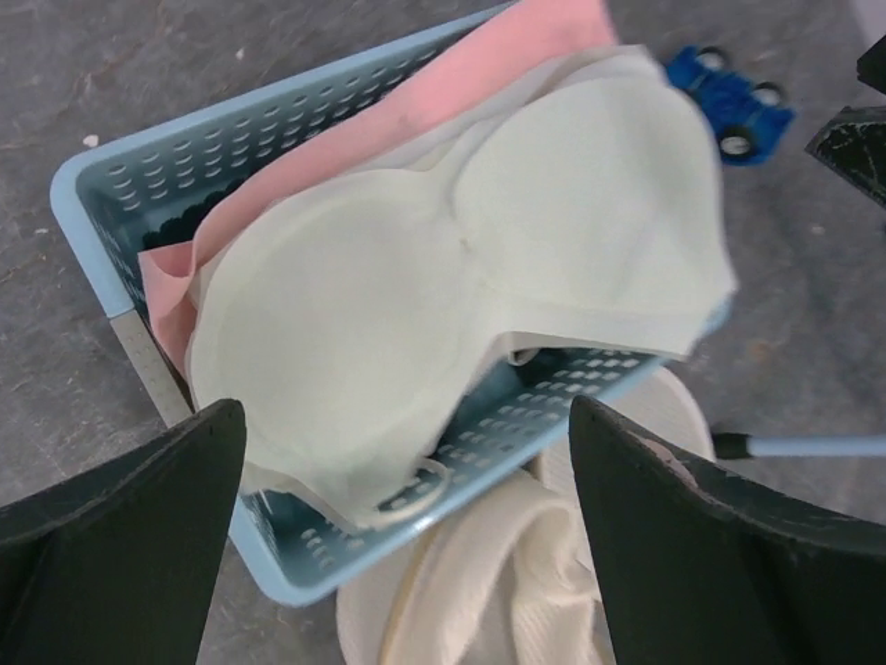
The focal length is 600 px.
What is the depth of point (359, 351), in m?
0.266
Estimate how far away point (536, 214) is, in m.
0.293
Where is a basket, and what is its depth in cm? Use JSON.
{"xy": [128, 186], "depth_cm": 27.5}
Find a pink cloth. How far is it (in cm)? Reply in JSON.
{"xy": [453, 76], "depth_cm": 29.7}
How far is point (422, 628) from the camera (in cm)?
27.5
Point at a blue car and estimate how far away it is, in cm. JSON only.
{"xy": [742, 104], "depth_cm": 42.7}
